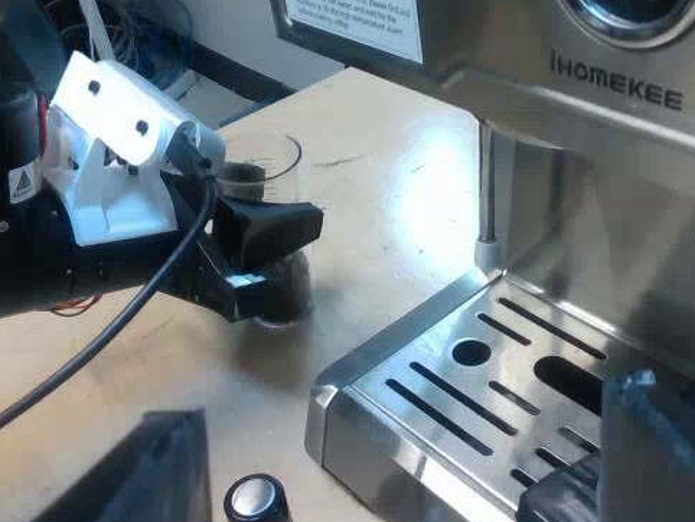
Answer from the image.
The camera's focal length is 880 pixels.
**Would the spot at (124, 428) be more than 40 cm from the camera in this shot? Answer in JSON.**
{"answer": true}

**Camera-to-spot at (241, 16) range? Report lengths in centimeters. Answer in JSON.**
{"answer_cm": 223.0}

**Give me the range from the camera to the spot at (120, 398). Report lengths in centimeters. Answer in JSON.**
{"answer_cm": 51.5}

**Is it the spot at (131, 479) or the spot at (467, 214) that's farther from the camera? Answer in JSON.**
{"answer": "spot at (467, 214)"}

